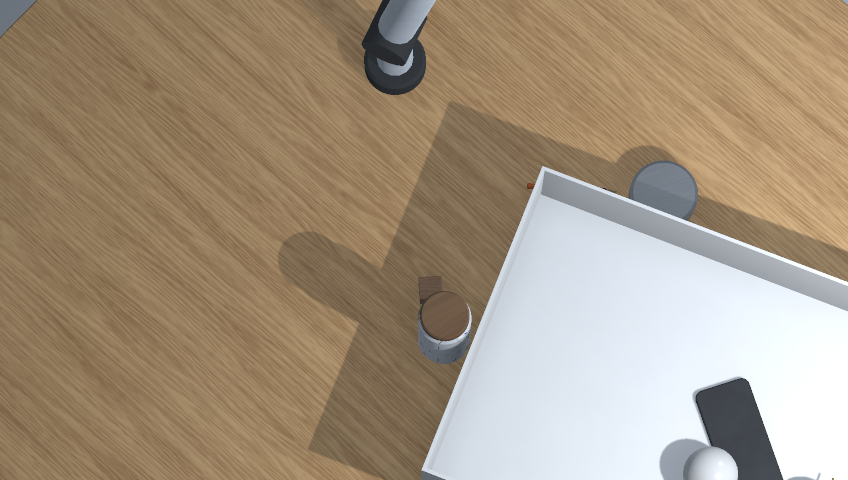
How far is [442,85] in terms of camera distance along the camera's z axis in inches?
151.70

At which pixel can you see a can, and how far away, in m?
[665,188], 3.787 m

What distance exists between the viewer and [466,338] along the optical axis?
3.682m

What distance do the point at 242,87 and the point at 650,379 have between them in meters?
0.630

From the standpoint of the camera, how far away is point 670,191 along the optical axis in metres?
3.786

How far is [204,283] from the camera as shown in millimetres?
3793

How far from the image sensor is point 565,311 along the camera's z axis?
3783mm

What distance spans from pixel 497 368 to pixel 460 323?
154 mm

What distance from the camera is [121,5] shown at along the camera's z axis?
3877 millimetres

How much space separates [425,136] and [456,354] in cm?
29.4

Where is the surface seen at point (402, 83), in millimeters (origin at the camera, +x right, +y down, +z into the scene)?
(-27, -195, 3817)

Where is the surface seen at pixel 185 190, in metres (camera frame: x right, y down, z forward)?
(-0.298, -0.062, 3.821)

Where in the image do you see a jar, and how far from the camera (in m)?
[444,327], 3.631 m

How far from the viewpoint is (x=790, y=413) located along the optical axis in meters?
3.754

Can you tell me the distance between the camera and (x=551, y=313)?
3783 millimetres

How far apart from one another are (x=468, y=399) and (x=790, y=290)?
422 millimetres
